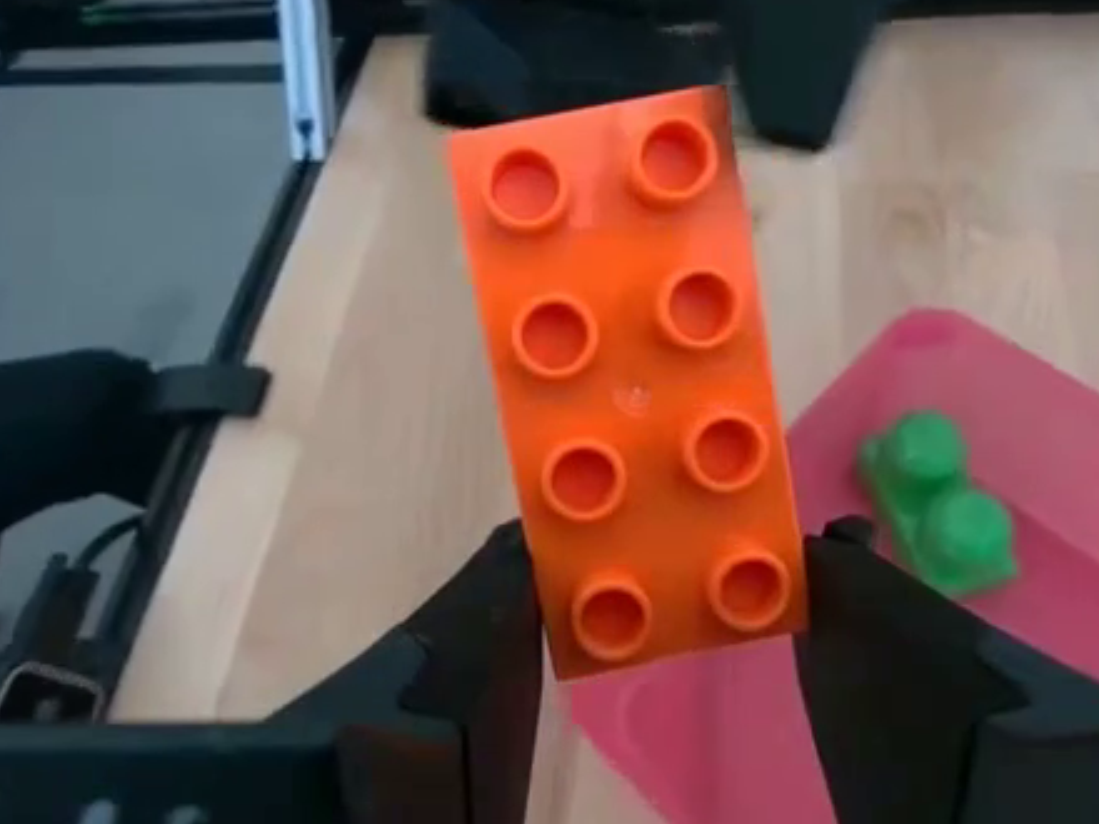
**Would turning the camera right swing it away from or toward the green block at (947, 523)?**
toward

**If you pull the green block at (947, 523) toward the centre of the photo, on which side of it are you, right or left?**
left

